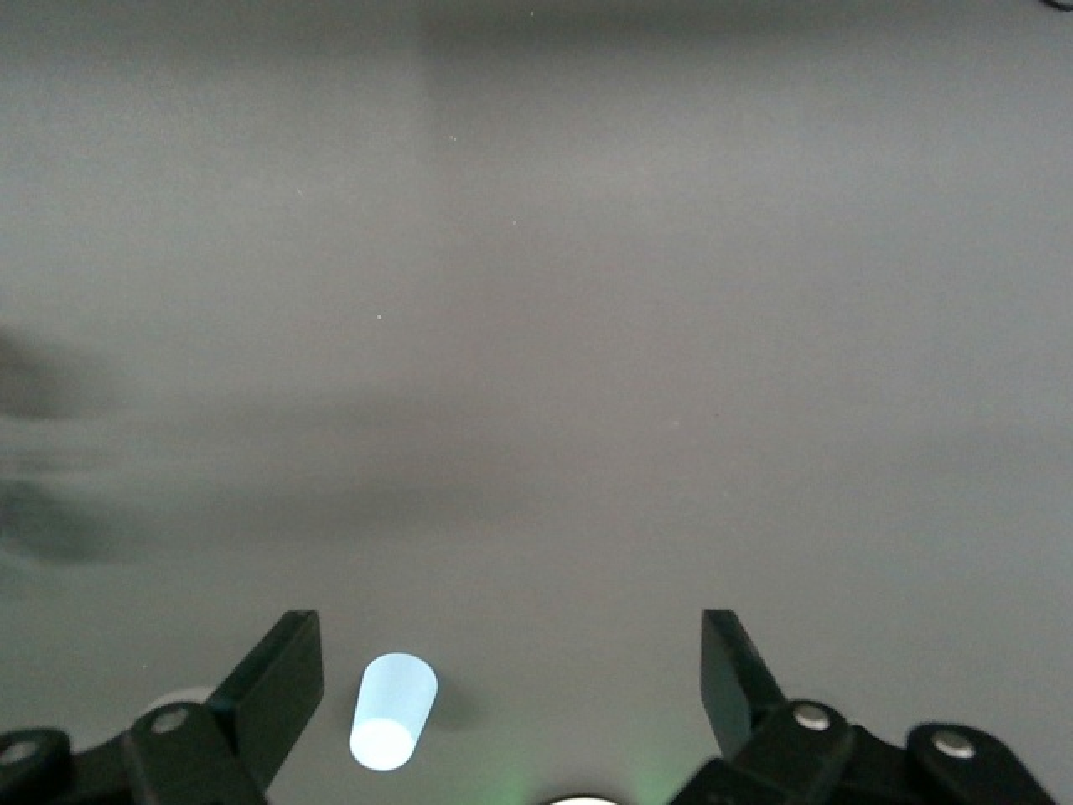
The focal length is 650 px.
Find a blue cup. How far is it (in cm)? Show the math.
Pixel: (394, 710)
Opposite edges: (357, 704), (426, 721)
Apparent span = sqrt((426 - 357)^2 + (721 - 704)^2) = 71 px
True span: about 6.7 cm
Distance from the camera = focal length * true span / apparent span = 650 * 6.7 / 71 = 61.3 cm
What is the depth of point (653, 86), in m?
0.508
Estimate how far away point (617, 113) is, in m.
0.513
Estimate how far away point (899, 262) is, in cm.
55.0
